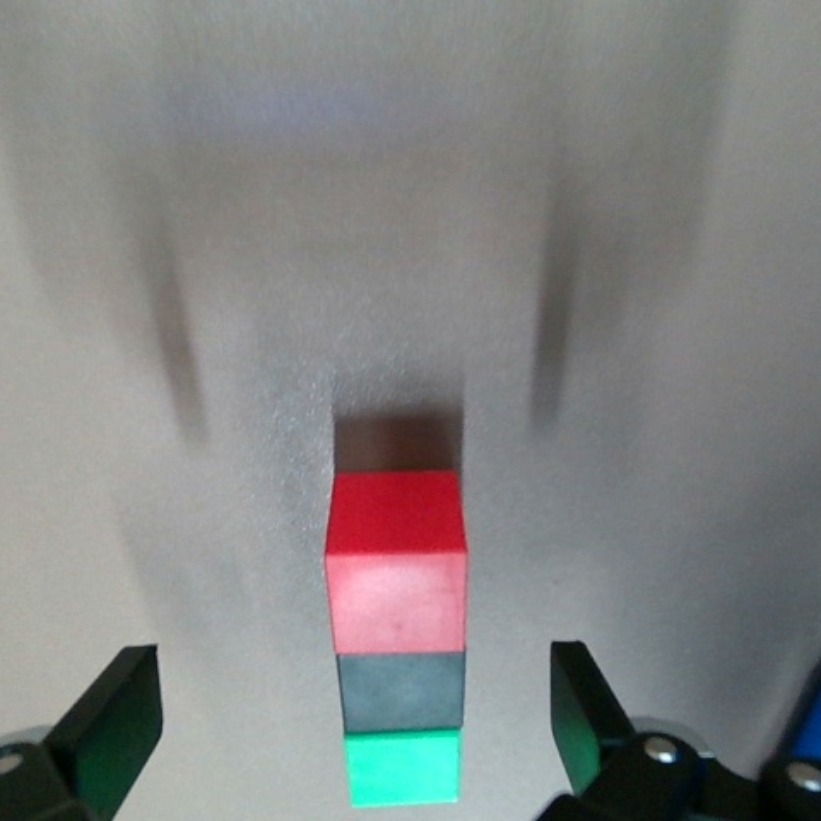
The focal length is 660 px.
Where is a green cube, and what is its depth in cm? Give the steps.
Pixel: (397, 768)
Edge pixels: (348, 771), (459, 765)
Size in pixels = √((459 - 348)² + (771 - 765)²) = 111 px
Real size ≈ 3.3 cm
Distance from the camera = focal length · real size / size in pixels = 660 · 3.3 / 111 = 19.6 cm
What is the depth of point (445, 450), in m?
0.188
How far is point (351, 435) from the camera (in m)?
0.185
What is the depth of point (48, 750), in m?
0.112
